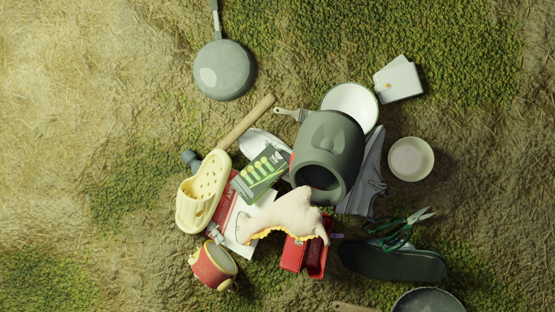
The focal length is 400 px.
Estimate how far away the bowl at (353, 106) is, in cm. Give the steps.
Opposite edges: (325, 93), (376, 121)
Actual size across the view ≈ 15.6 cm
Size in pixels = √((376 − 325)² + (121 − 93)²) = 58 px
Depth = focal length × actual size ÷ size in pixels = 400 × 15.6 ÷ 58 = 107.6 cm
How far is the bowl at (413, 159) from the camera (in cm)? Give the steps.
Opposite edges: (387, 159), (434, 159)
Actual size across the view ≈ 12.3 cm
Size in pixels = 434 − 387 = 47 px
Depth = focal length × actual size ÷ size in pixels = 400 × 12.3 ÷ 47 = 104.7 cm
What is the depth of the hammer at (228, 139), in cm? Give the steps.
Opposite edges: (187, 164), (275, 96)
Actual size across the view ≈ 29.7 cm
Size in pixels = √((275 − 187)² + (164 − 96)²) = 111 px
Depth = focal length × actual size ÷ size in pixels = 400 × 29.7 ÷ 111 = 107.0 cm
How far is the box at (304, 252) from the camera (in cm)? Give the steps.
Opposite edges: (323, 212), (309, 277)
Actual size across the view ≈ 17.1 cm
Size in pixels = √((323 − 309)² + (277 − 212)²) = 66 px
Depth = focal length × actual size ÷ size in pixels = 400 × 17.1 ÷ 66 = 103.6 cm
